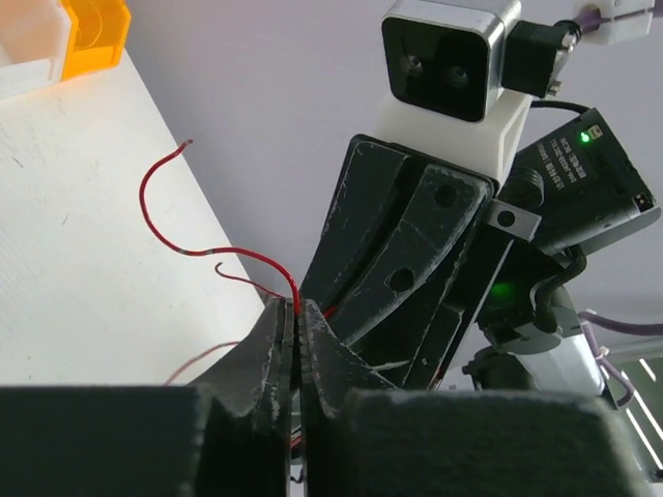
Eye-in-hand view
Input: Could you estimate how far the spot at pixel (452, 324) is from the camera in cm? No need to be exact.
Output: Roughly 19 centimeters
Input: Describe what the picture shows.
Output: Dark gripper fingers hold a thin red wire near another robot arm with a camera mounted on it, beside a white table with an orange and white container at its edge.
Input: distance from camera to the spot at pixel (231, 197) in cm? No need to be exact.
Output: Roughly 77 centimeters
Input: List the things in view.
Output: Red wire, gripper fingers, robot arm, camera, white table, orange and white container
Input: Camera-to-black box seen at (581, 171) range in cm? No need to be exact.
Output: Roughly 23 centimeters
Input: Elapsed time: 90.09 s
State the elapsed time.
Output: 90.09 s
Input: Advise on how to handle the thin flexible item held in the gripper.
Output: Grip it gently and avoid kinking or pulling it hard, since it is thin and bends easily.
Input: Which is nearer to the camera, would you say: the spot at pixel (644, 193) or the spot at pixel (125, 87)?
Output: The spot at pixel (644, 193)
